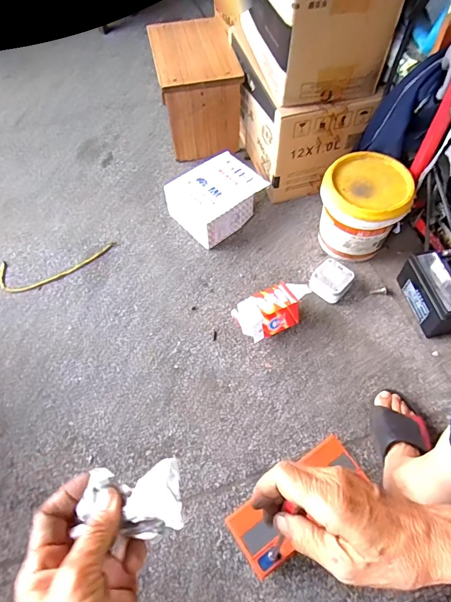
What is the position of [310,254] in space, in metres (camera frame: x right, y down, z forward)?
(0.194, -0.106, 0.898)

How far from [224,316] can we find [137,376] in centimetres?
21.4

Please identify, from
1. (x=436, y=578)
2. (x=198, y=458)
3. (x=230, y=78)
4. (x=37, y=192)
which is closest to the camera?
(x=436, y=578)

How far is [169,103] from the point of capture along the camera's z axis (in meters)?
0.922

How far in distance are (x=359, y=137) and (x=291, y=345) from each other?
1.588 feet

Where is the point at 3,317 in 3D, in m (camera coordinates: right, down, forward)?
(-0.467, 0.035, 0.826)

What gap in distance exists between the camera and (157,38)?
98.2cm

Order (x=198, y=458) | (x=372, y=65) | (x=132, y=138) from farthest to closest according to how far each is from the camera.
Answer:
1. (x=132, y=138)
2. (x=372, y=65)
3. (x=198, y=458)

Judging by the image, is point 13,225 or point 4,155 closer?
point 13,225

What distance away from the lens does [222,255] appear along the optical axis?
90.4cm

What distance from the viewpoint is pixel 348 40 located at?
0.706 meters

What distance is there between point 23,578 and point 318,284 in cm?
69.1

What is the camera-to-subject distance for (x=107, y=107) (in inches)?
46.86

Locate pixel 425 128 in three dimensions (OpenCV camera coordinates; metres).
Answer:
(0.373, -0.321, 0.728)

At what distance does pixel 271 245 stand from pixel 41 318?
529 mm

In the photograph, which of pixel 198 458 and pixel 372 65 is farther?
pixel 372 65

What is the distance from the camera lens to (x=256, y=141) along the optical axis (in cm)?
97.2

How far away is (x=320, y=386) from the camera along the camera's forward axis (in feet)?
2.425

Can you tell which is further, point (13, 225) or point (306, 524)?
point (13, 225)

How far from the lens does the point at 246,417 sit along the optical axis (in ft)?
2.339

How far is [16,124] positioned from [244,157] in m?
0.687

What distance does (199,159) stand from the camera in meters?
1.057

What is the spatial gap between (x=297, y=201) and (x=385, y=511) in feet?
2.693
